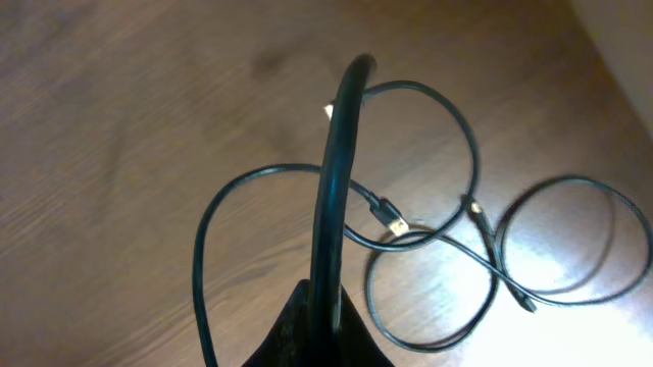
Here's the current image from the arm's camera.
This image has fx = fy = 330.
Range to pixel column 93, row 222?
(A) 24.9 in
(B) 13.4 in
B
What's the distance from my viewpoint to pixel column 427, row 96?
(A) 7.0 in
(B) 13.6 in
B
What depth does the camera see pixel column 587, row 61 at?
(A) 7.7 in
(B) 13.8 in
(C) 44.4 in
(D) 24.8 in
B
